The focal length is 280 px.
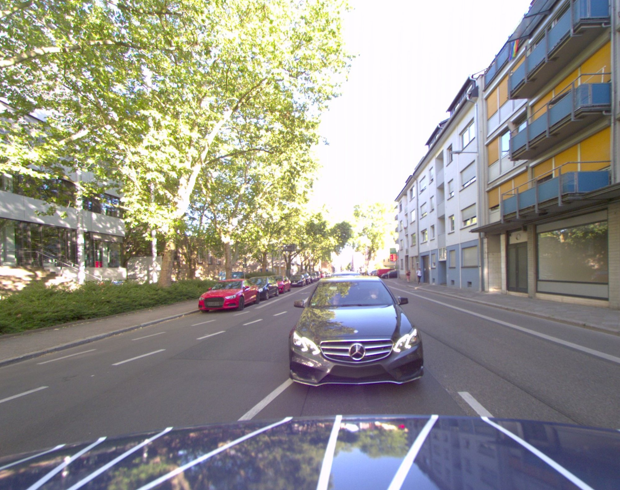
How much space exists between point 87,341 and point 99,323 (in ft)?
9.71

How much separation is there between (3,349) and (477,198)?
21.3 meters

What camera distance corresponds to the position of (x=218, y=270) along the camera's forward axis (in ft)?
184

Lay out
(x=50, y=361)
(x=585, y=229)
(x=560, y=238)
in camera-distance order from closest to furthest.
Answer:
(x=50, y=361)
(x=585, y=229)
(x=560, y=238)

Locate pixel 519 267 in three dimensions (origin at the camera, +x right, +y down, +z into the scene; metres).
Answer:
(10.44, 1.08, 12.91)

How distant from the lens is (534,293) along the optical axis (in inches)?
459

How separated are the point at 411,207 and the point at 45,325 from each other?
34.3m

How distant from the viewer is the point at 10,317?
8828 mm

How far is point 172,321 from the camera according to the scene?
11332mm

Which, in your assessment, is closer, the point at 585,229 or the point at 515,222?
the point at 585,229

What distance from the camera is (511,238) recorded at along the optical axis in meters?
13.8

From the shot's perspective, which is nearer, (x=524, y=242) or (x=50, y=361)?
(x=50, y=361)

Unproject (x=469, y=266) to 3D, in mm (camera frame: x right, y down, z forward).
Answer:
(11195, 1487, 18594)

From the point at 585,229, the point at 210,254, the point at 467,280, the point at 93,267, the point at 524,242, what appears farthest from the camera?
the point at 210,254

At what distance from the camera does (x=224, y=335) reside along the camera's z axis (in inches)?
322

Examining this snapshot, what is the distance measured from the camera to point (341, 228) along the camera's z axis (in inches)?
1965

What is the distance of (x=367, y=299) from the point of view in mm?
5478

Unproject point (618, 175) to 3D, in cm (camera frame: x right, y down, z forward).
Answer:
(963, -218, 808)

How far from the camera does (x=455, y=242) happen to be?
68.7 ft

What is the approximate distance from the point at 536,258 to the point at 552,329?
20.2ft

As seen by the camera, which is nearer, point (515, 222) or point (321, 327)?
point (321, 327)

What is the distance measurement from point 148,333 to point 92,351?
1.90m

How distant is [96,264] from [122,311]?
19547 millimetres
